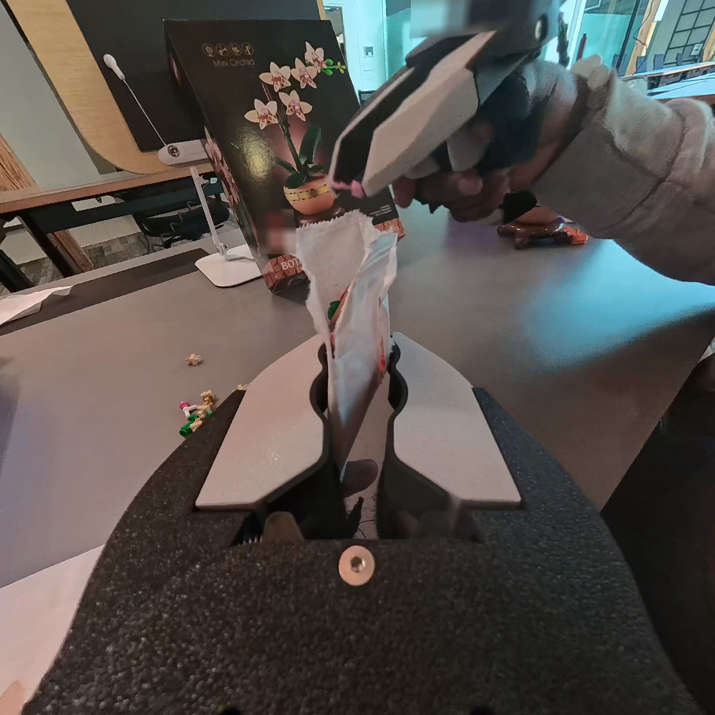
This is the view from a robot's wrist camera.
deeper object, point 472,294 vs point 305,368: point 472,294
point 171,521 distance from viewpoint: 60 mm
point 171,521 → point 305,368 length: 56 mm
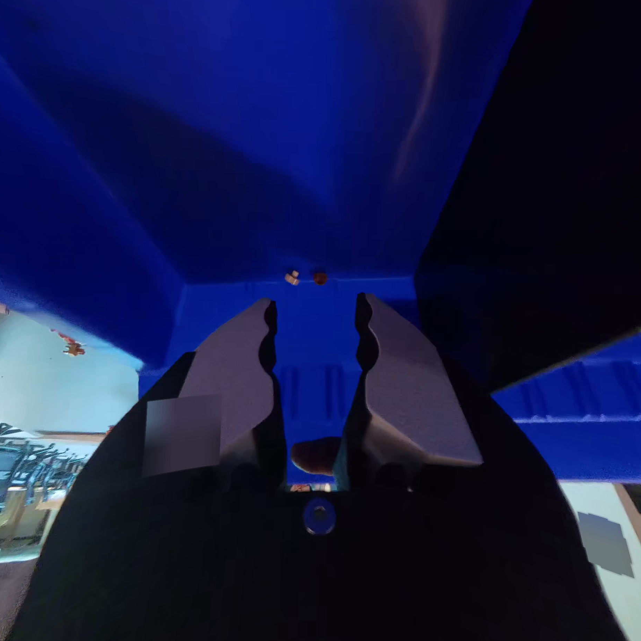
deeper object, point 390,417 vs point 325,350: point 325,350
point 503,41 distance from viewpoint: 72 mm
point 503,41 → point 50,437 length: 888 mm
